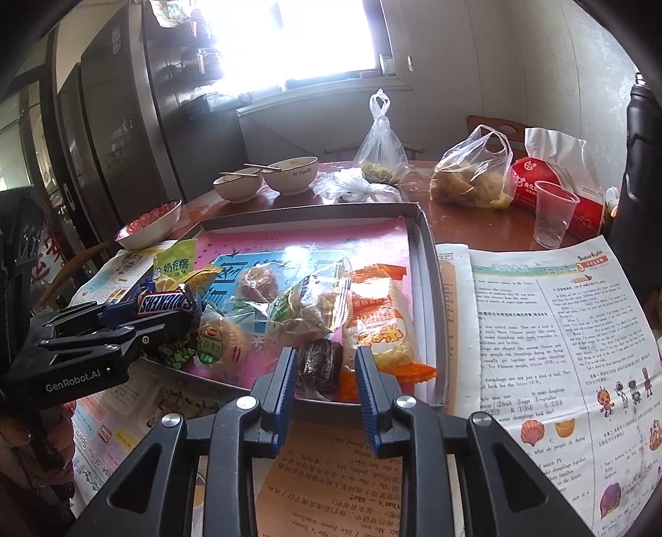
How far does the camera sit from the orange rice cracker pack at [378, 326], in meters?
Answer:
It's about 0.144 meters away.
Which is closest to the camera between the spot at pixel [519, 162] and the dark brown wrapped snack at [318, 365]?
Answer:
The dark brown wrapped snack at [318, 365], I think.
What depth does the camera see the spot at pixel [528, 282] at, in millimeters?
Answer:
Maybe 194 millimeters.
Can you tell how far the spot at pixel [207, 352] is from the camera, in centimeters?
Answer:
Roughly 14.8 centimeters from the viewpoint.
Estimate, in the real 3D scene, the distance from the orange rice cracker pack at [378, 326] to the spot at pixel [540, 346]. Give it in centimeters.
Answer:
Straight line: 13.8 centimeters.
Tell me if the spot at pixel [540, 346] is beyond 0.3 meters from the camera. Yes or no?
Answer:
No.
